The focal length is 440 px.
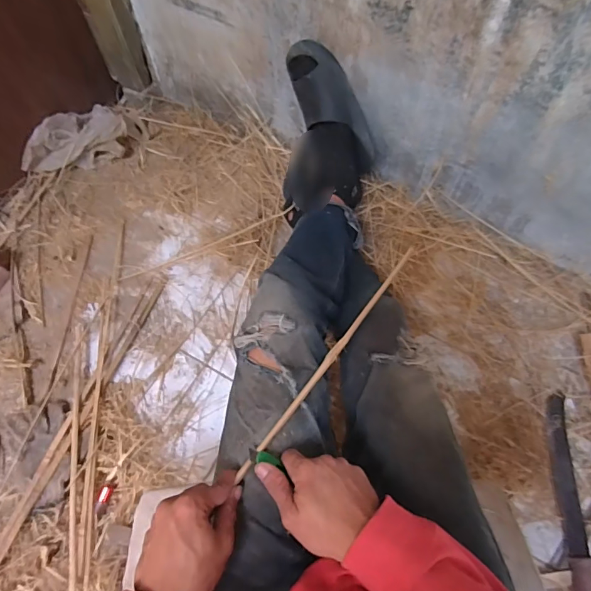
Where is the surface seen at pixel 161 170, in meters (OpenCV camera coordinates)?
(-0.346, -0.323, 1.153)

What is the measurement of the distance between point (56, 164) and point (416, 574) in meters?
1.230

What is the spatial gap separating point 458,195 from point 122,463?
900mm

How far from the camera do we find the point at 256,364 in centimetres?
55.3

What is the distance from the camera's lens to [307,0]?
2.734 feet

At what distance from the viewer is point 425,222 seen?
0.994 m

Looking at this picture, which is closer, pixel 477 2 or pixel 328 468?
pixel 328 468

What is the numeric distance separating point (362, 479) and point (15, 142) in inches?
43.71

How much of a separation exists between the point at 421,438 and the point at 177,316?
0.615 meters

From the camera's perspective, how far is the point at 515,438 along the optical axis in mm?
813

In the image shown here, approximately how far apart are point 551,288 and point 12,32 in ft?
4.287

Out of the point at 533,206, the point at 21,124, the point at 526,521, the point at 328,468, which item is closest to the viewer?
the point at 328,468

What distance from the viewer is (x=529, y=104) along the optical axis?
0.764 meters

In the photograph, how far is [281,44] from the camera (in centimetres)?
93.4

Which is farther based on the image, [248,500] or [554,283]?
[554,283]

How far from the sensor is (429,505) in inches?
19.45

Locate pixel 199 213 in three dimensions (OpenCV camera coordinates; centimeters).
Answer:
(-23.6, -20.1, 108.8)

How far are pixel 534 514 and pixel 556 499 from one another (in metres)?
0.051

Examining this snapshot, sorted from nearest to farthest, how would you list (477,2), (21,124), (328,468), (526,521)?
1. (328,468)
2. (477,2)
3. (526,521)
4. (21,124)

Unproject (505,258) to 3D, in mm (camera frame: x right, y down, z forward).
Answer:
(469, -82, 957)

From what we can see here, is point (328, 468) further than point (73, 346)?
No

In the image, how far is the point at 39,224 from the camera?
1.083 metres

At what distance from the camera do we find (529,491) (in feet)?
2.581
